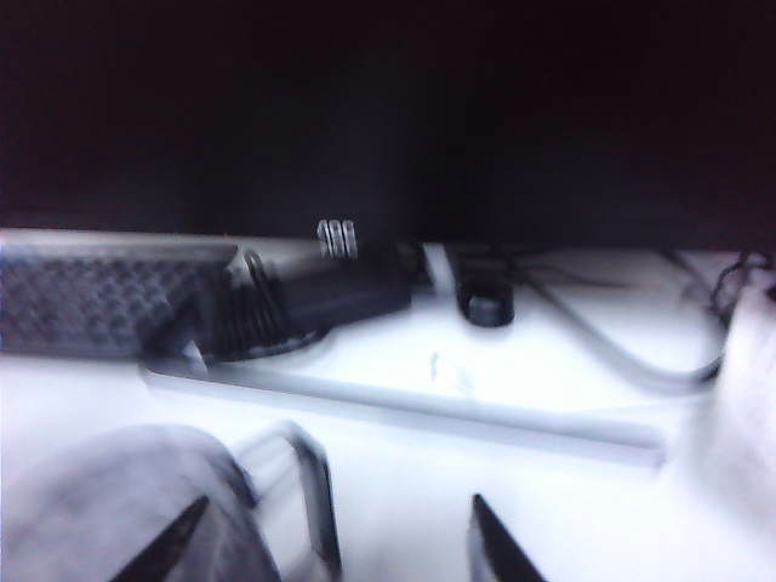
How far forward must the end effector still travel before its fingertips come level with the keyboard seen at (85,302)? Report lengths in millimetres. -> roughly 288 mm
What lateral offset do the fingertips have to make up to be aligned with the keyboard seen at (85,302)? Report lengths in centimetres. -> 23.3 cm to the left
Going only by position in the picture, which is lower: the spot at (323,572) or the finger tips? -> the spot at (323,572)
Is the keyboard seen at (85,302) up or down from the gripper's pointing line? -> down
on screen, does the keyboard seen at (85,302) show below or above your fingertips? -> above
